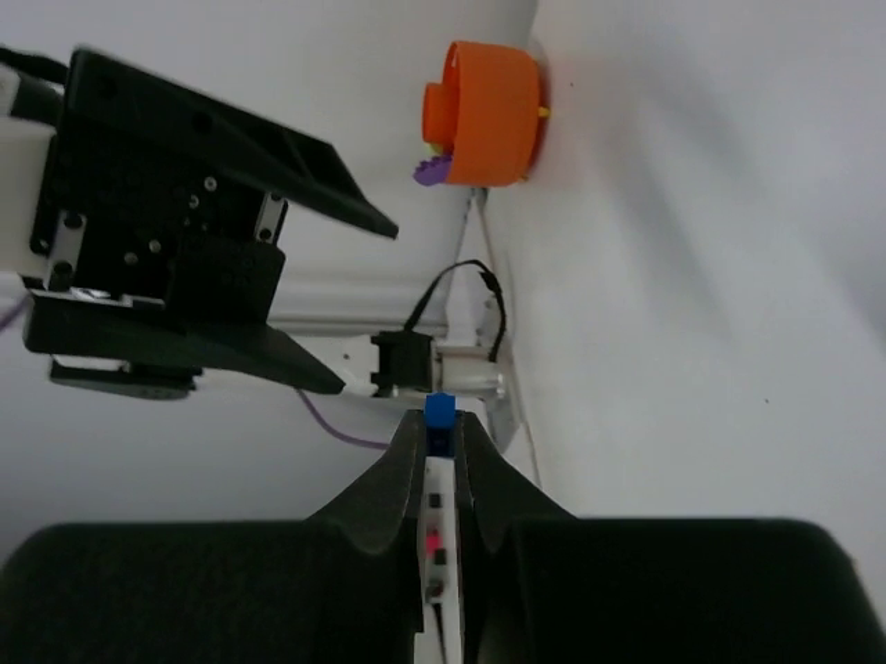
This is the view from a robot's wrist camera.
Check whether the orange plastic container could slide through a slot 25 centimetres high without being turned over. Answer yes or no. yes
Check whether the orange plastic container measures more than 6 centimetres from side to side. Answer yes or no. yes
